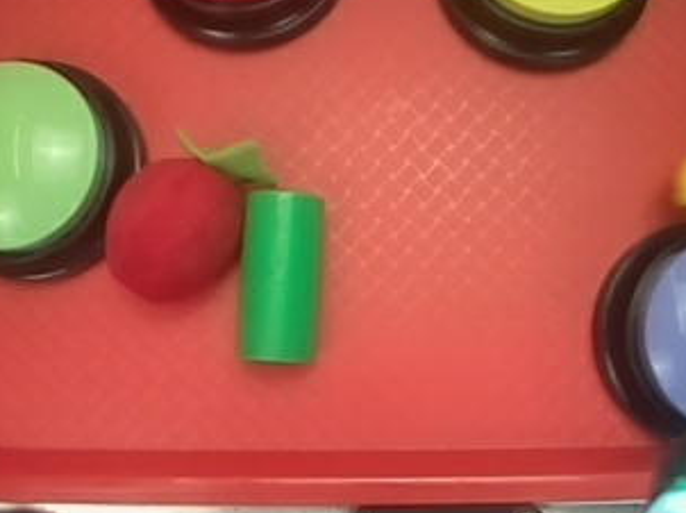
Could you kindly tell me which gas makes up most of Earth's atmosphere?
Nitrogen

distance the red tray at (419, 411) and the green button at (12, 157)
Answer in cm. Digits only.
17.5

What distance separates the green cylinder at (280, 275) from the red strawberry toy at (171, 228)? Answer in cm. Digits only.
4.1

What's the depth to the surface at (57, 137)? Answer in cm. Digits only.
27.0

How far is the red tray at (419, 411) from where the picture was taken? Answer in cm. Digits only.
28.7

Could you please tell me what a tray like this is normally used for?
Carrying or holding items

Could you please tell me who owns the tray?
I'm sorry, but I can't tell who owns the tray from the photo.

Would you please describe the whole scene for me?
A red tray with a woven-looking texture holds a soft red fruit-like toy with a green leaf, next to a green cylinder. Round, domed buttons with black bases sit around them, in green, dark red, yellow and blue, some cut off by the edges of the photo.

